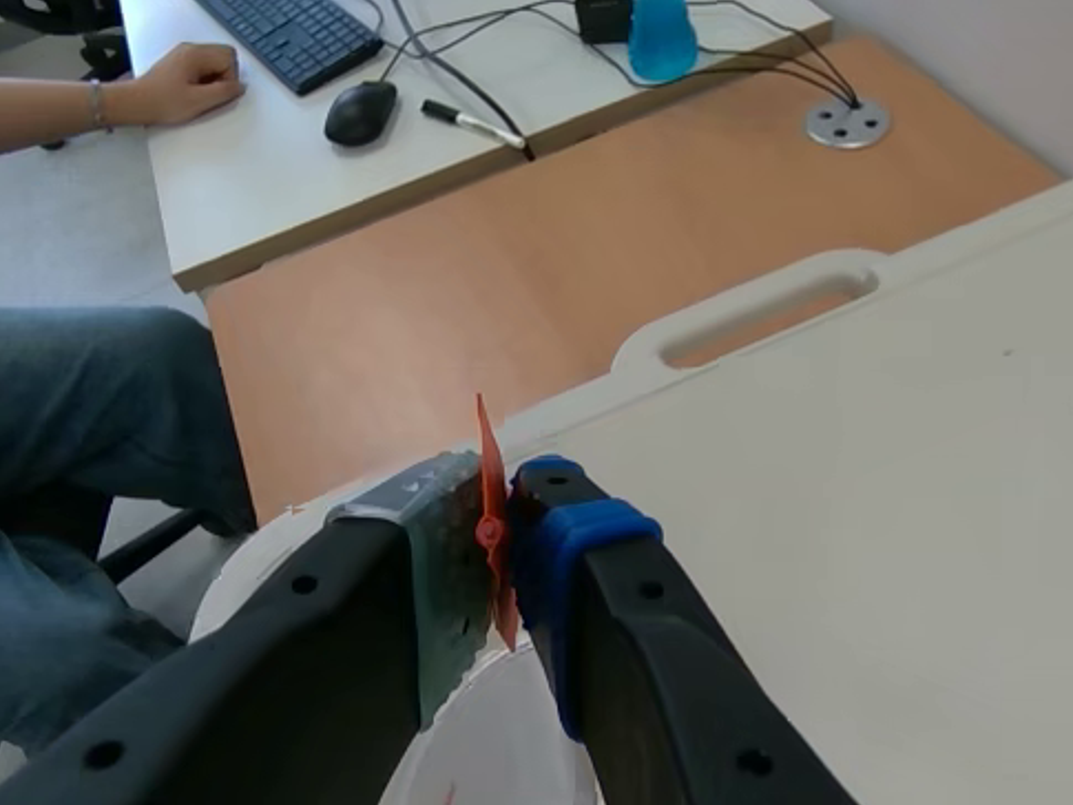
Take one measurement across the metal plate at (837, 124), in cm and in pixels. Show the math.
True span: about 7.4 cm
Edge pixels: (806, 122), (890, 122)
Span in the image = 890 - 806 = 84 px
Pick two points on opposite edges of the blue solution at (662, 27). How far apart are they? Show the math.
True span: about 5.5 cm
Edge pixels: (633, 27), (691, 27)
Span in the image = 691 - 633 = 58 px
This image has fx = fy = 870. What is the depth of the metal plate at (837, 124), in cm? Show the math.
Distance from the camera = focal length * true span / span in the image = 870 * 7.4 / 84 = 76.6 cm
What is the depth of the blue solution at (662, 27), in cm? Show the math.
Distance from the camera = focal length * true span / span in the image = 870 * 5.5 / 58 = 82.5 cm
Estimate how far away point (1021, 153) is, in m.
0.722
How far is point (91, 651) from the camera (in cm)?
86.6
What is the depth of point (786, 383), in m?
0.350
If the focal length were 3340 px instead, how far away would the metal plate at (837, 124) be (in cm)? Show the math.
Distance from the camera = focal length * true span / span in the image = 3340 * 7.4 / 84 = 294.2 cm
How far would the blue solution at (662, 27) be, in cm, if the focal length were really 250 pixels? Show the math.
Distance from the camera = focal length * true span / span in the image = 250 * 5.5 / 58 = 23.7 cm
